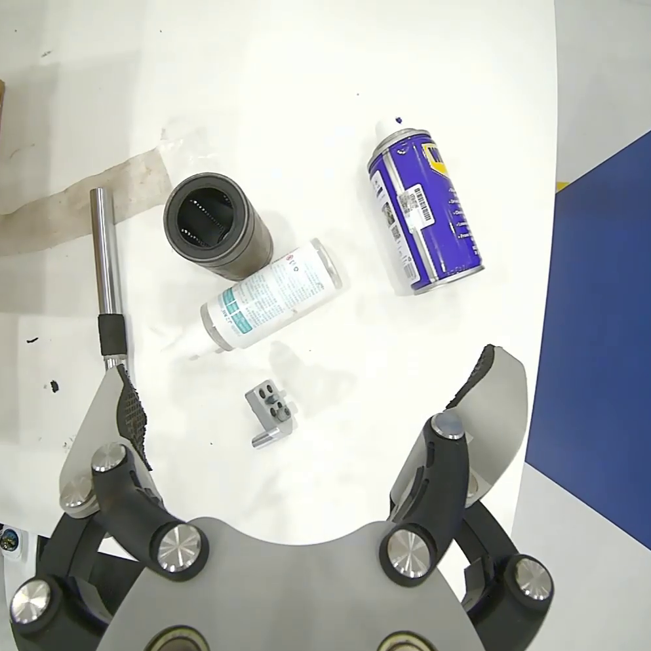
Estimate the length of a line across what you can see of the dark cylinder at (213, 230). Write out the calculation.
Real size ≈ 5.0 cm
Endpoints: (178, 253), (252, 205)
Size in pixels = √((252 − 178)² + (253 − 205)²) = 88 px
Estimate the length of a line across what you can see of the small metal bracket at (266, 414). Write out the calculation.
Real size ≈ 4.0 cm
Endpoints: (255, 387), (276, 438)
Size in pixels = √((276 − 255)² + (438 − 387)²) = 55 px
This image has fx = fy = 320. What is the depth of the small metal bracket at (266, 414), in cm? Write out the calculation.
Depth = focal length × real size ÷ size in pixels = 320 × 4.0 ÷ 55 = 23.3 cm
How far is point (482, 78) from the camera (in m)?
0.223
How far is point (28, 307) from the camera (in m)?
0.270
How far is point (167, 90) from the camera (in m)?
0.251
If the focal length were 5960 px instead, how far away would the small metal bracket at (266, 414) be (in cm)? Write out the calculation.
Depth = focal length × real size ÷ size in pixels = 5960 × 4.0 ÷ 55 = 433.5 cm
